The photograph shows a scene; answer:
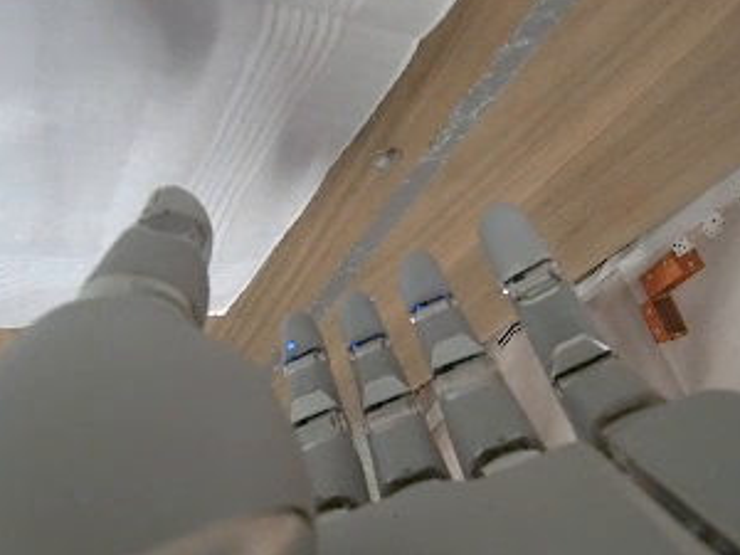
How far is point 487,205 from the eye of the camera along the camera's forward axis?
379 millimetres

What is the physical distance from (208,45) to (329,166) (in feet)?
0.31

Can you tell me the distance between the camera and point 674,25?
284 mm

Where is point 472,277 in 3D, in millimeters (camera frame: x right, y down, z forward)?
(84, 2, 491)

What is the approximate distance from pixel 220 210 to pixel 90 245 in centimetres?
6.8

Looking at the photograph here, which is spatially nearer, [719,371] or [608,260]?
[719,371]

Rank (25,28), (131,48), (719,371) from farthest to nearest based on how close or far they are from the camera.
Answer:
(719,371) → (131,48) → (25,28)

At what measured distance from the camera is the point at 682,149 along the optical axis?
1.315 feet

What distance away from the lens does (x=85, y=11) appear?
168mm

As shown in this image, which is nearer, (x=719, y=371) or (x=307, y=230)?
(x=307, y=230)

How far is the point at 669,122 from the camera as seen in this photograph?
1.188 ft

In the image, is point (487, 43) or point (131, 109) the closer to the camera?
point (131, 109)

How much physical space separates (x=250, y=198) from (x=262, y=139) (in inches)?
1.60

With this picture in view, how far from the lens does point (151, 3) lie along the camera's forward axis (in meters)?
0.17

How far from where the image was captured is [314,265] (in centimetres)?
36.9

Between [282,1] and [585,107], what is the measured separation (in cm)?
18.7

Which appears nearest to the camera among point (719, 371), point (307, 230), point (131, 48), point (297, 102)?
point (131, 48)

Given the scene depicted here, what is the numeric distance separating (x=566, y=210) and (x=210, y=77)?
0.992ft

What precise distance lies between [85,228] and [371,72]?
148 millimetres

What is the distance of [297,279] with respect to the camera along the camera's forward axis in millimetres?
381

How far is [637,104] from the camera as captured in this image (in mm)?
333

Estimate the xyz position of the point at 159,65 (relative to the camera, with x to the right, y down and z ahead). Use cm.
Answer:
(-7.6, -6.8, 19.5)

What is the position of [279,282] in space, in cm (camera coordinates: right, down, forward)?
(-6.4, 0.4, 37.6)
